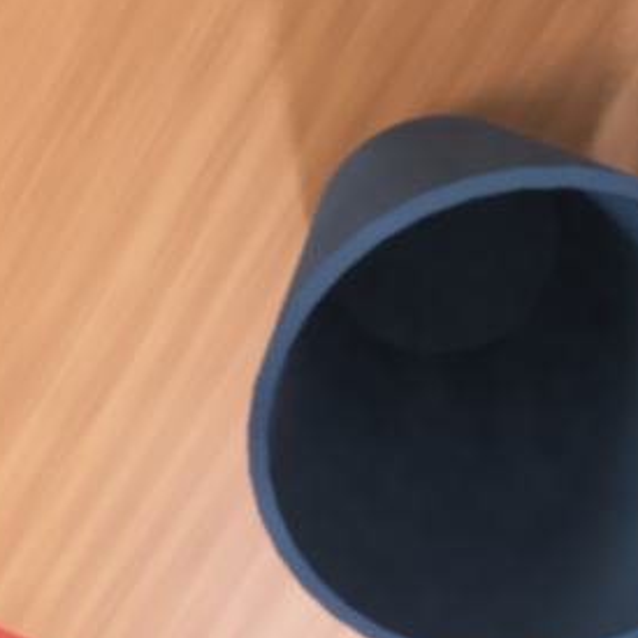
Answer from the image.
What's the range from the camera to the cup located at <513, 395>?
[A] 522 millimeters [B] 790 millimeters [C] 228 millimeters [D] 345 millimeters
[C] 228 millimeters
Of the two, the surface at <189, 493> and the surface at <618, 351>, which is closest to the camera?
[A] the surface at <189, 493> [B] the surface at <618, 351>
[B] the surface at <618, 351>
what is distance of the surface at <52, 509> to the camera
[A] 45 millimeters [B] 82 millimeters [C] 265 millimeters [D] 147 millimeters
[C] 265 millimeters
